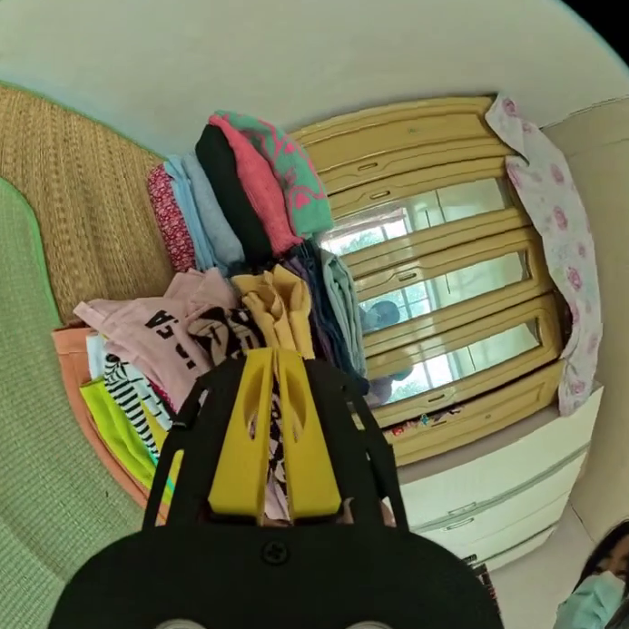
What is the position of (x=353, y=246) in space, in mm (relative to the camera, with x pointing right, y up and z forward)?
(258, 443, 1651)

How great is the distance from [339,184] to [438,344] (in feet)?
4.113

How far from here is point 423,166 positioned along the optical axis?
59.73 inches

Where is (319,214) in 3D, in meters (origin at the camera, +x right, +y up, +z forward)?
(0.021, 0.324, 0.809)

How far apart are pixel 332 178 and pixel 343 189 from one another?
10.1 centimetres

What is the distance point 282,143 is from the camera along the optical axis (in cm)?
75.3

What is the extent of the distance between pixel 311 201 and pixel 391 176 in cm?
108.0

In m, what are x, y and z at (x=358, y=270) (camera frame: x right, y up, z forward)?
(0.294, 0.289, 1.681)

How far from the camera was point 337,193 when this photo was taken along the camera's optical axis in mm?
1595

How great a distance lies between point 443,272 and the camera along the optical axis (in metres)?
1.630

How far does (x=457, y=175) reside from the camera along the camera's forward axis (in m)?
1.482

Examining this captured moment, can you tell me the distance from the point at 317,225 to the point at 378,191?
3.286 ft

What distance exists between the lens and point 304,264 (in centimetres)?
87.0

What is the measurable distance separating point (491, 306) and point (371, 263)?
953mm

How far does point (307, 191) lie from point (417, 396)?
157.6 cm

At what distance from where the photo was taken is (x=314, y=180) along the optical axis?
0.782 meters

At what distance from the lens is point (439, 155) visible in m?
1.513

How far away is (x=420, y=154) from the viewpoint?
1510 mm
